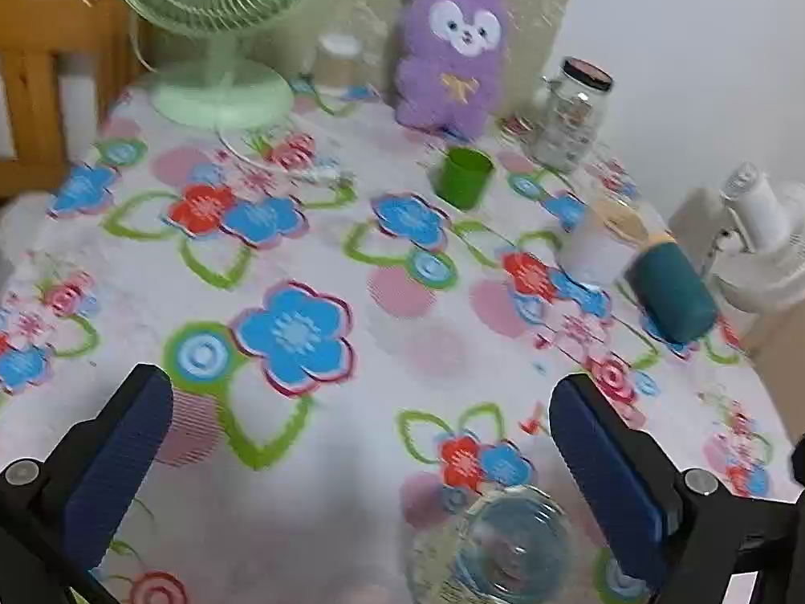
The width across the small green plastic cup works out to 4.9 cm.
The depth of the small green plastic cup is 50.1 cm.
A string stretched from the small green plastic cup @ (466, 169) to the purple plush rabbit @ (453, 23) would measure 19.3 cm.
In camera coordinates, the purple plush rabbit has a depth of 55.0 cm.
